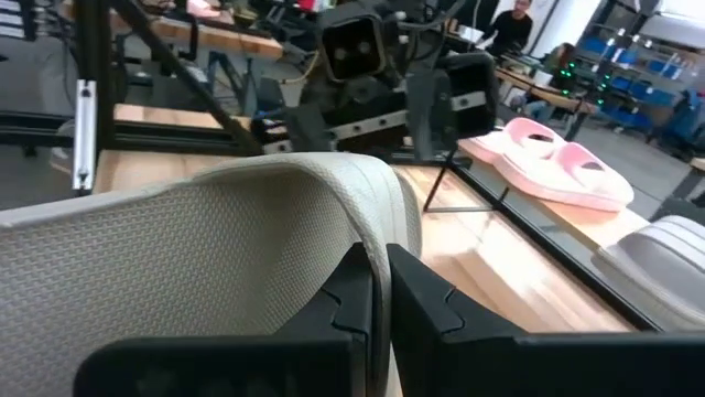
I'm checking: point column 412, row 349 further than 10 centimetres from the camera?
No

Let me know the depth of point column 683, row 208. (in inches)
About 96 inches from the camera.

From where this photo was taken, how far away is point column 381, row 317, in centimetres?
The depth is 8 centimetres.

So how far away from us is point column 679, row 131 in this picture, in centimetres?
It's about 463 centimetres away.

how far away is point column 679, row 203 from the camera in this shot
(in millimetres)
I'd estimate 2452 millimetres.

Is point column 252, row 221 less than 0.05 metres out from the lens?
No

